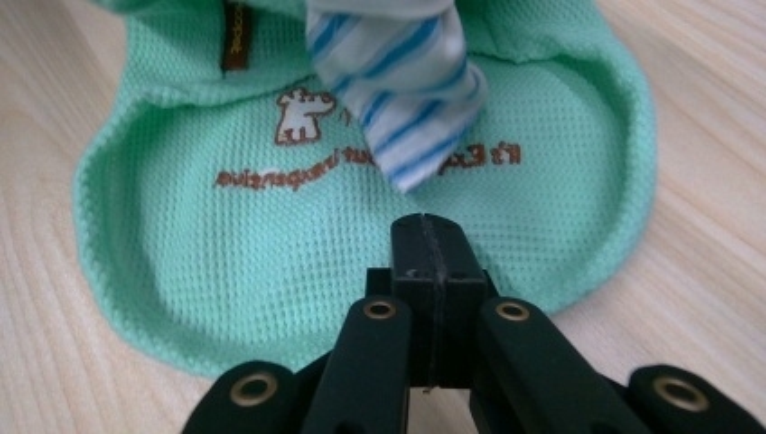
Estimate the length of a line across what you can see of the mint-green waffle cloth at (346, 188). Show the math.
True size ≈ 17.4 cm
Opposite edges: (74, 188), (653, 188)
Size in pixels = 653 - 74 = 579 px
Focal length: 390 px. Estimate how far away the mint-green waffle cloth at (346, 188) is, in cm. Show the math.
Depth = focal length · true size / size in pixels = 390 · 17.4 / 579 = 11.7 cm
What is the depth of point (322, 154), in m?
0.122
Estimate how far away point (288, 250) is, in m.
0.106
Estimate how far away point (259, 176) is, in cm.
12.4
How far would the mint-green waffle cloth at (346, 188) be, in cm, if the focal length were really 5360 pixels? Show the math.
Depth = focal length · true size / size in pixels = 5360 · 17.4 / 579 = 161.1 cm
